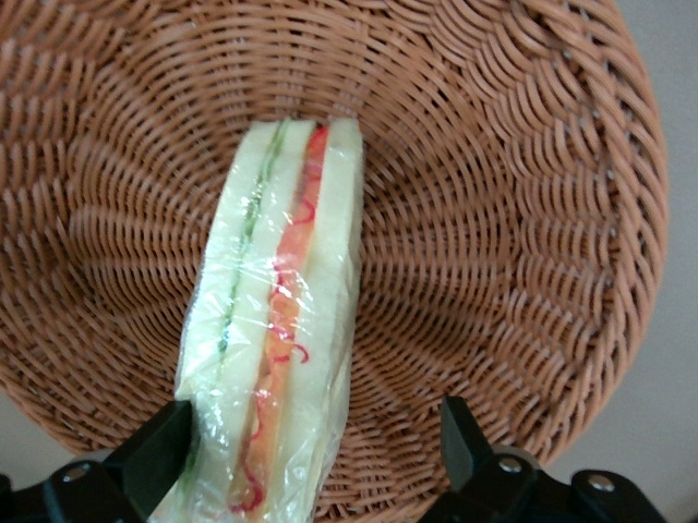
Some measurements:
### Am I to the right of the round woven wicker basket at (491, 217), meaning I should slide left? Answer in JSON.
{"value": false}

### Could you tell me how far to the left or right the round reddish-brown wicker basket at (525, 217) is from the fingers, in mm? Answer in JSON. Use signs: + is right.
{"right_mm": 89}

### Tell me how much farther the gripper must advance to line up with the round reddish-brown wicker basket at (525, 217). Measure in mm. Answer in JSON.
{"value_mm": 36}

